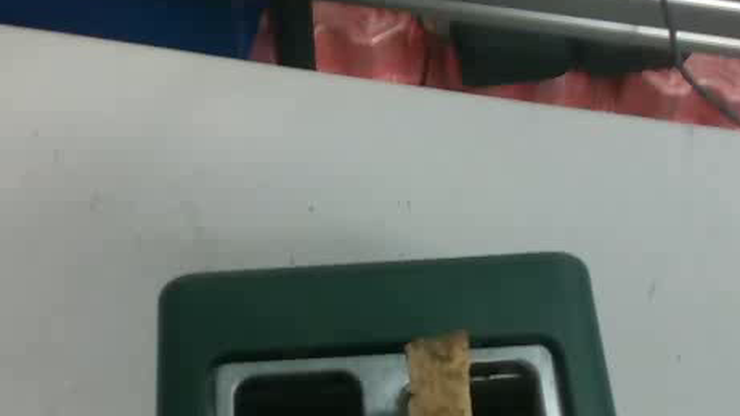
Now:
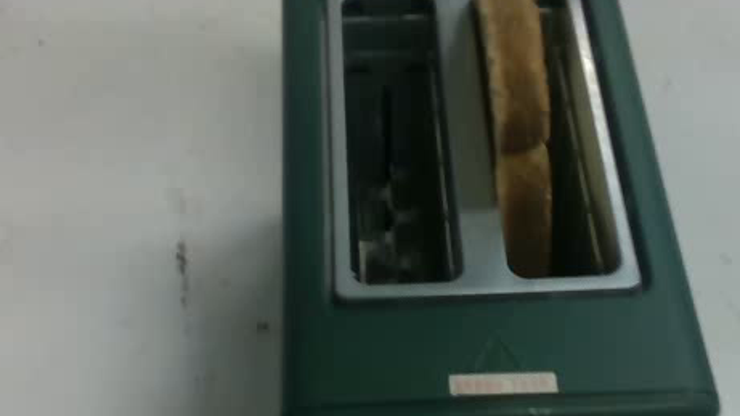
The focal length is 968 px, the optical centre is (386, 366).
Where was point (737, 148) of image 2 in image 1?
[729, 379]
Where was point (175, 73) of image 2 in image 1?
[57, 277]
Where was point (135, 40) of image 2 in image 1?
[8, 231]
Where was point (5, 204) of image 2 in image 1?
out of view
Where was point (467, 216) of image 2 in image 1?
out of view
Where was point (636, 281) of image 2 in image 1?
out of view
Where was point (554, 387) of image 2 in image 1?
out of view
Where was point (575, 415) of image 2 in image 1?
out of view
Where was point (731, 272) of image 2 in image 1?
out of view
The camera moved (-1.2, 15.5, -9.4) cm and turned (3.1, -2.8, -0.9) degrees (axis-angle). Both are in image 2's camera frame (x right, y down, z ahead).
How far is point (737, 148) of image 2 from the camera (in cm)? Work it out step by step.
In image 1: (729, 379)
Lens distortion: small
With the camera's turn undone = (729, 379) rotated by (-3.1, 2.8, 0.9) degrees = (783, 438)
Parallax in y = 438 - 148 = 290 px
Pixels from centre = 438 - 366 = 72 px
Depth = (focal length * move down - pixels from centre * move ahead) / parallax = (968 * 15.5 - 72 * (-9.4)) / 290 = (15004 - (-676.8)) / 290 = 15680.8 / 290 = 54.1 cm
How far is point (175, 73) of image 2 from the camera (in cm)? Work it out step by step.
In image 1: (57, 277)
Lens distortion: small
With the camera's turn undone = (57, 277) rotated by (-3.1, 2.8, 0.9) degrees = (111, 326)
Parallax in y = 326 - 73 = 253 px
Pixels from centre = 326 - 366 = -40 px
Depth = (focal length * move down - pixels from centre * move ahead) / parallax = (968 * 15.5 - (-40) * (-9.4)) / 253 = (15004 - 376) / 253 = 14628 / 253 = 57.8 cm
